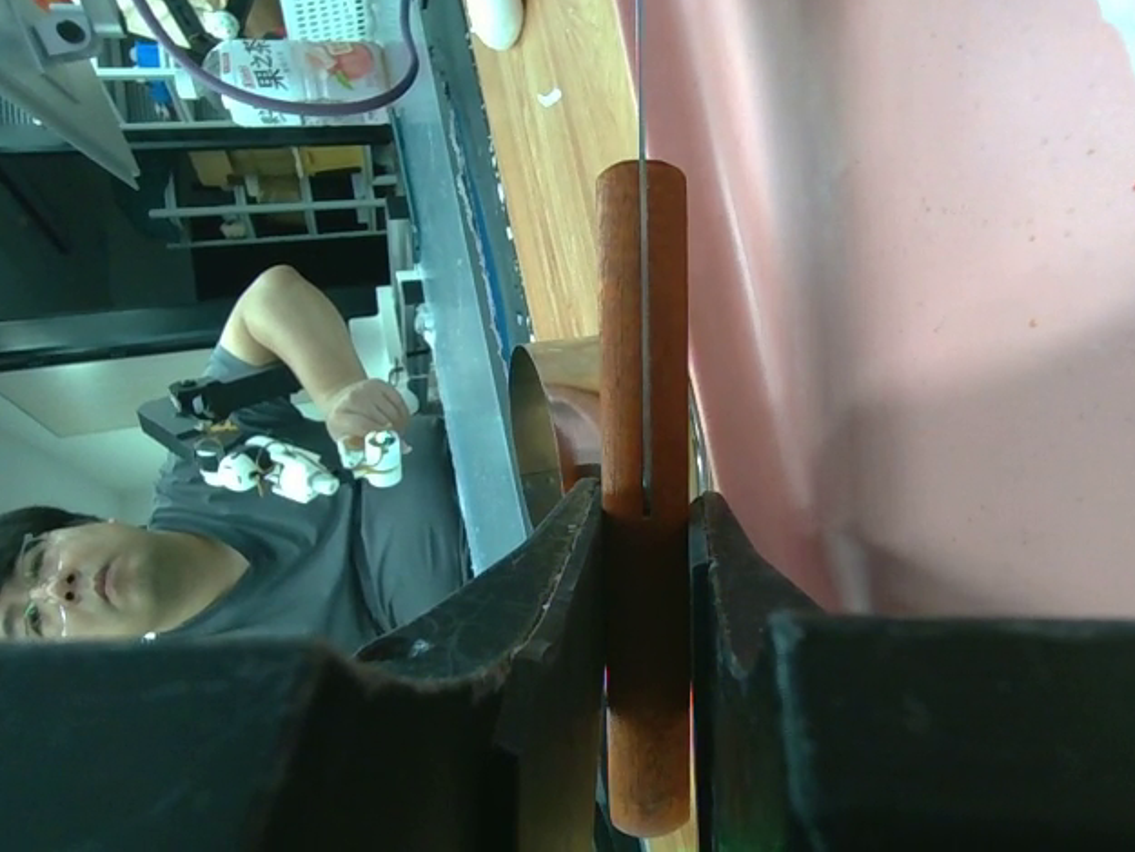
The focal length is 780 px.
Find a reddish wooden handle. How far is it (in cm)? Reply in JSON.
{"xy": [643, 507], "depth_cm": 12.0}
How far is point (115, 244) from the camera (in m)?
4.176
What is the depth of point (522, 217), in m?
0.357
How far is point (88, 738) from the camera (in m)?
0.032
